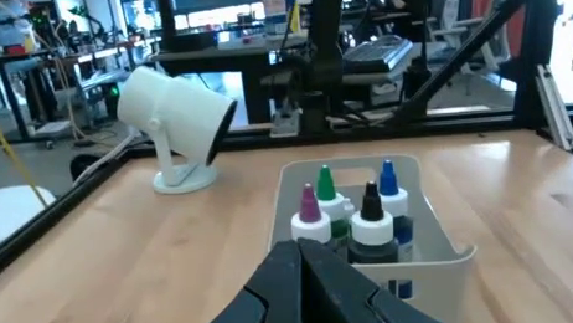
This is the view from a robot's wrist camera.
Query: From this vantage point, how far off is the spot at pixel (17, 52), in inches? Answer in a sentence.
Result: From the lens, the spot at pixel (17, 52) is about 140.4 inches away.
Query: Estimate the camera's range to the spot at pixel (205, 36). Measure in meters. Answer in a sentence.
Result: The estimated depth of the spot at pixel (205, 36) from the camera is 1.292 meters.
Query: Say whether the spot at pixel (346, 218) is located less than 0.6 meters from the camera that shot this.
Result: Yes.
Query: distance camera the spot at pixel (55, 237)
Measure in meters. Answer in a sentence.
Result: The camera sees the spot at pixel (55, 237) at a depth of 0.504 meters.
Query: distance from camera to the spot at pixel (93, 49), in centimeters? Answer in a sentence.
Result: The spot at pixel (93, 49) is at a depth of 397.1 centimeters.
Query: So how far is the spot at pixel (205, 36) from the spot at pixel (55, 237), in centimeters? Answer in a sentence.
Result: distance from the spot at pixel (205, 36) to the spot at pixel (55, 237) is roughly 93.4 centimeters
